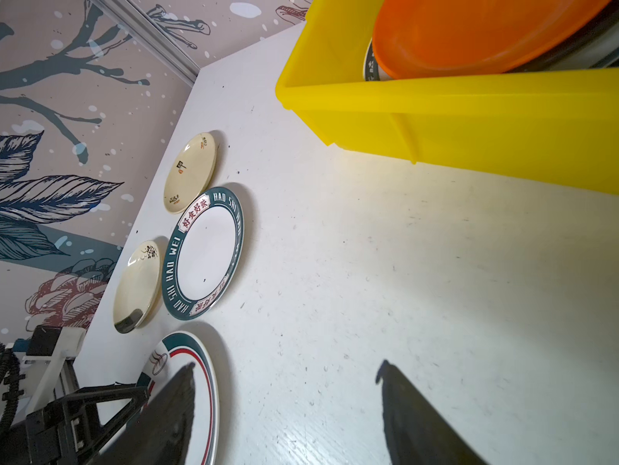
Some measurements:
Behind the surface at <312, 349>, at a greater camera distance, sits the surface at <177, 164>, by 26.1 cm.
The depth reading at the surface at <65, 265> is 54.0 cm.
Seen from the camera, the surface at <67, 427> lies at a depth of 24.1 cm.
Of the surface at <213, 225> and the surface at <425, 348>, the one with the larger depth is the surface at <213, 225>.
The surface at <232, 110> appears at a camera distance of 46.9 cm.
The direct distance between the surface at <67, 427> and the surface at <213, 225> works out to 25.7 cm.
